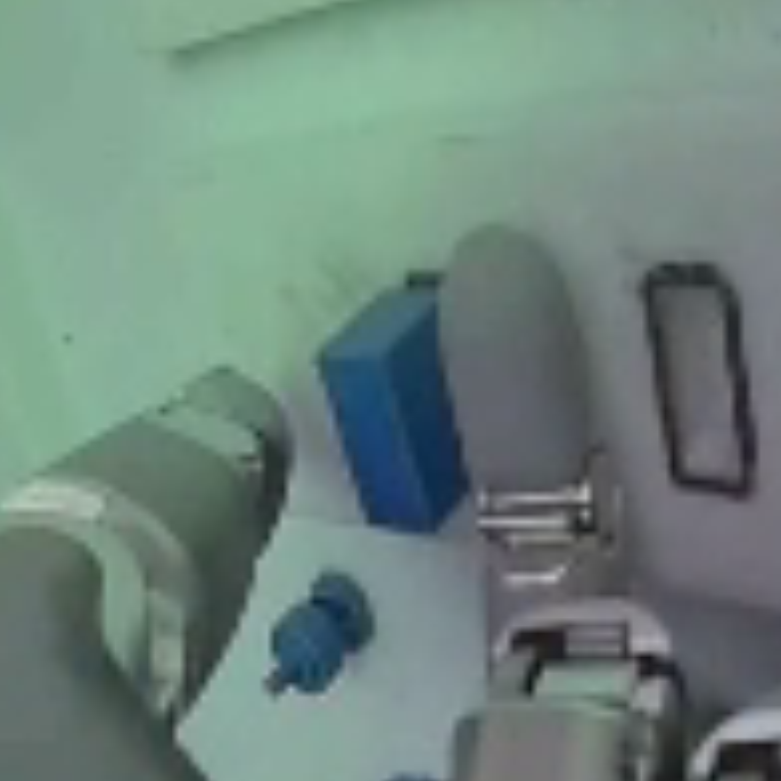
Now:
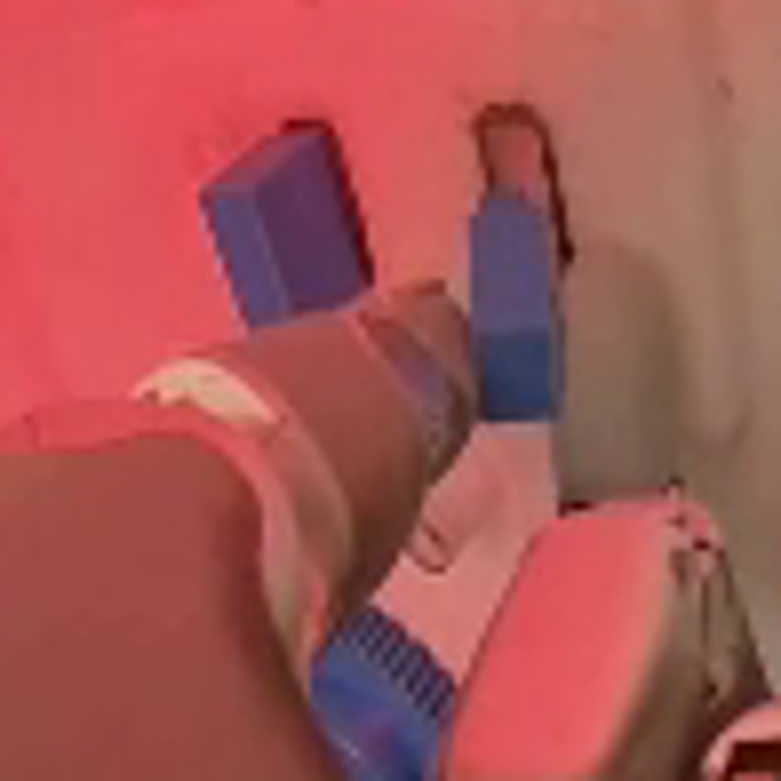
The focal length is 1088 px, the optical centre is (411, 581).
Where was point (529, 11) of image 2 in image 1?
[714, 161]
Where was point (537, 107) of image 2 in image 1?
[721, 268]
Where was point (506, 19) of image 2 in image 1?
[684, 168]
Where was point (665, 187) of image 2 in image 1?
out of view
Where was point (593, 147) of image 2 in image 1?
out of view
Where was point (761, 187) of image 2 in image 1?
out of view
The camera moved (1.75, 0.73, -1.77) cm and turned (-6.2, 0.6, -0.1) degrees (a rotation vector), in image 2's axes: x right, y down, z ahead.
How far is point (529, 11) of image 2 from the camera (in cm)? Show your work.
In image 1: (714, 161)
Lens distortion: too large to triangulate
Depth by eye: about 12.7 cm
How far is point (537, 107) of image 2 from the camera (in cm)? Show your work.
In image 1: (721, 268)
Lens distortion: too large to triangulate
Depth by eye: about 13.4 cm
